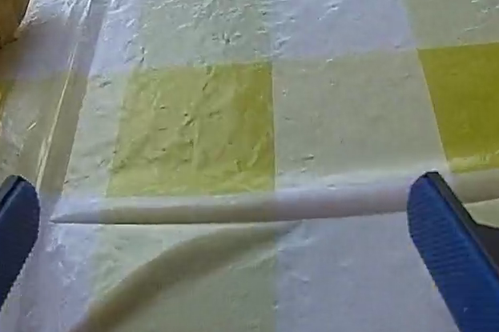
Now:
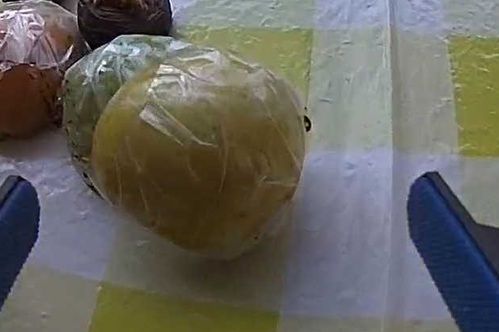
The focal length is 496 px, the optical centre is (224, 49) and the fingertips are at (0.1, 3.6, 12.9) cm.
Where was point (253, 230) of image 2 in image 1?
out of view
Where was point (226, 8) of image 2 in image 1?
out of view
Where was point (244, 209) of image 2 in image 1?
out of view
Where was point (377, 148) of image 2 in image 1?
out of view
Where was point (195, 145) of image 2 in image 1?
out of view
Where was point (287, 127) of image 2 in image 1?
out of view
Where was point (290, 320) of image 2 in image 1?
[20, 83]
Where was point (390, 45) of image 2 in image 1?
out of view
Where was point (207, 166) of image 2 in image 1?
out of view
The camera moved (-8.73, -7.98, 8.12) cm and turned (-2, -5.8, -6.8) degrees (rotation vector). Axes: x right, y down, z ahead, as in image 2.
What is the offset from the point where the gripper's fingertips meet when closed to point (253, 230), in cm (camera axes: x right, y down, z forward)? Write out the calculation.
Match in image 1: out of view, so can't triangulate
Depth ≈ 12.8 cm
Right of the camera ≈ 0.8 cm
Down from the camera ≈ 4.9 cm
From the fingertips = (right, down, depth) - fingertips = (0.8, 4.9, 12.8) - (0.1, 3.6, 12.9) = (0.7, 1.3, -0.1) cm
Between the fingers? maybe
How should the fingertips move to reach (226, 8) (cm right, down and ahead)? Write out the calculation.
Match in image 1: out of view, so can't triangulate
Depth ≈ 21.5 cm
Right of the camera = (x - centre x) * depth / focal length = (226 - 224) * 21.5 / 496 = 0.1 cm
Down from the camera = (y - centre y) * depth / focal length = (8 - 49) * 21.5 / 496 = -1.8 cm
From the fingertips = (right, down, depth) - fingertips = (0.1, -1.8, 21.5) - (0.1, 3.6, 12.9) = (0.0, -5.4, 8.6) cm
Between the fingers? no
